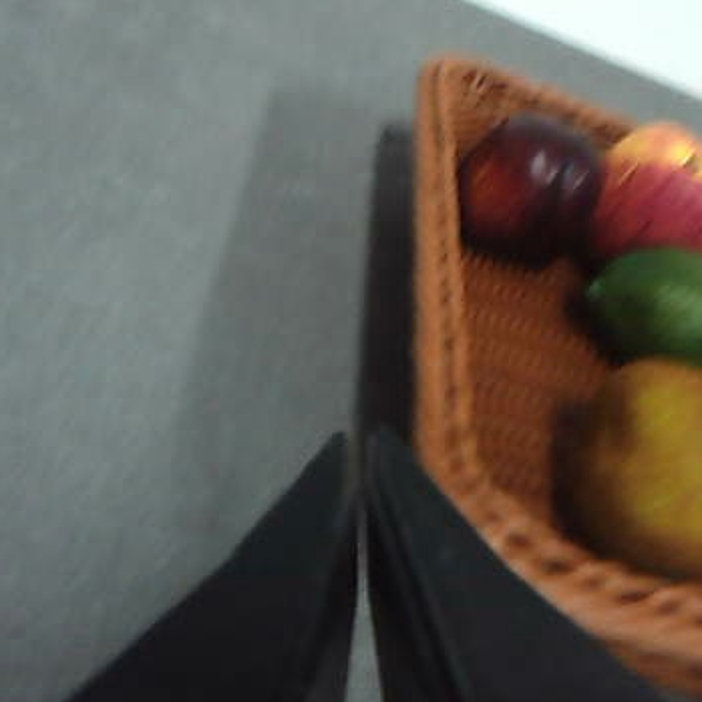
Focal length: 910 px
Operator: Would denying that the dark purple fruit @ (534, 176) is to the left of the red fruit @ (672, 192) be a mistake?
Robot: Yes.
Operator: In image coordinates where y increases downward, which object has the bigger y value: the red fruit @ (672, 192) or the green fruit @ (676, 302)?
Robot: The green fruit.
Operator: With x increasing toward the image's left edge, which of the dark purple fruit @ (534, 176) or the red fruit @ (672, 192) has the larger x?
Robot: The dark purple fruit.
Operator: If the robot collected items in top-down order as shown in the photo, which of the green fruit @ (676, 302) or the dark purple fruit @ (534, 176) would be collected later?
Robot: The green fruit.
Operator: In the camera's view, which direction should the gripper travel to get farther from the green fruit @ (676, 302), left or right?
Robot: Left.
